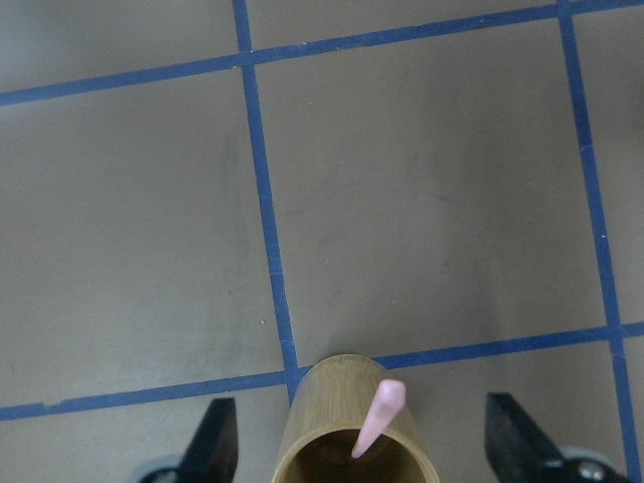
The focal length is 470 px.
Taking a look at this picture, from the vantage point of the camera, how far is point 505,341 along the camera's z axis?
340mm

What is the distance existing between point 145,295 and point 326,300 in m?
0.136

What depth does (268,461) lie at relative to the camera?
347 mm

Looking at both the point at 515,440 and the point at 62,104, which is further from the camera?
the point at 62,104

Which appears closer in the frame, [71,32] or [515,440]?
[515,440]

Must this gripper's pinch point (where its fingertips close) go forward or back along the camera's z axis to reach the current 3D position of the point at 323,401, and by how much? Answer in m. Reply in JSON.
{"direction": "forward", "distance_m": 0.095}

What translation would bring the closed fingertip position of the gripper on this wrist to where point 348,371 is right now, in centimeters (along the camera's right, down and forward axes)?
(0.4, 2.6, 14.0)

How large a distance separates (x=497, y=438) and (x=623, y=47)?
0.327 meters

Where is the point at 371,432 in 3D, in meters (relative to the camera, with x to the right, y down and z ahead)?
(0.018, 0.072, 0.177)

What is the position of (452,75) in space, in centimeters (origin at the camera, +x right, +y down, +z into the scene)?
(9.3, -12.1, 34.1)

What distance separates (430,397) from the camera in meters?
0.342

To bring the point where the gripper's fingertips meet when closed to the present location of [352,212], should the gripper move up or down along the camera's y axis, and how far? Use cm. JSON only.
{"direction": "up", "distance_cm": 7.9}

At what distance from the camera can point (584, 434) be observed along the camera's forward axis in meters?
0.338

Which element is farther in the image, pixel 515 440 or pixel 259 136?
pixel 259 136

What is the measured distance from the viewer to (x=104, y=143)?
351 millimetres

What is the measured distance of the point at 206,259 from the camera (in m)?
0.348

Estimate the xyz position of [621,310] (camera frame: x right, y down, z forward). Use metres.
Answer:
(0.215, 0.050, 0.337)

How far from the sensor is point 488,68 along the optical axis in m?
0.341

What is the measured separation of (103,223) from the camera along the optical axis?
0.351 meters

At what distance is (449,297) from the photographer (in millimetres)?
342

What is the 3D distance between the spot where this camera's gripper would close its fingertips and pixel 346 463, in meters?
0.191

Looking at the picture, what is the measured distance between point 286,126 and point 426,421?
0.240 meters

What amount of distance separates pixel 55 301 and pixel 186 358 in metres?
0.109

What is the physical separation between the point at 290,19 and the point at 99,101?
6.13 inches

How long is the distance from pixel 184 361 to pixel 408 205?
0.663 ft
